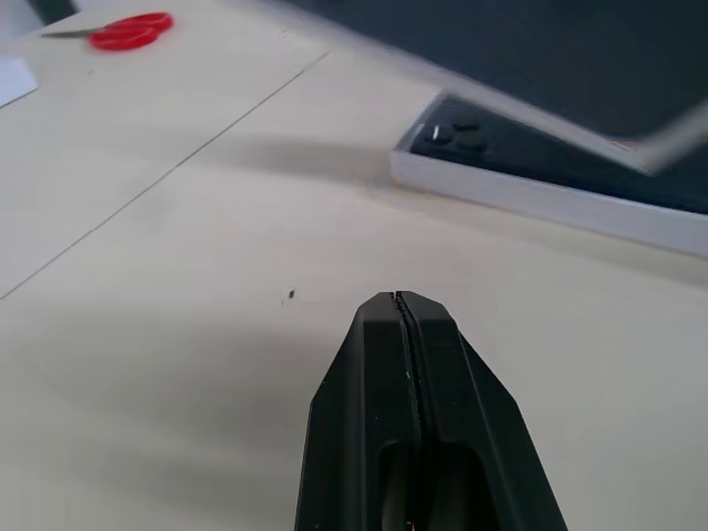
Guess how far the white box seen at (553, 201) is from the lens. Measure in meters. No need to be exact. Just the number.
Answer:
0.19
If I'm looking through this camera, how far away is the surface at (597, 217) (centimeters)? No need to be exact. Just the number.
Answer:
19
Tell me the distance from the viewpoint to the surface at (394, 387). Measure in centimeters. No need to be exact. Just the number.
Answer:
6
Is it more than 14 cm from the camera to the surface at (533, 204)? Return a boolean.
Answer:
true
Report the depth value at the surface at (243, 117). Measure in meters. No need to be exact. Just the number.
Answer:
0.30
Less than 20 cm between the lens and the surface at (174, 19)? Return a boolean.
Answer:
false
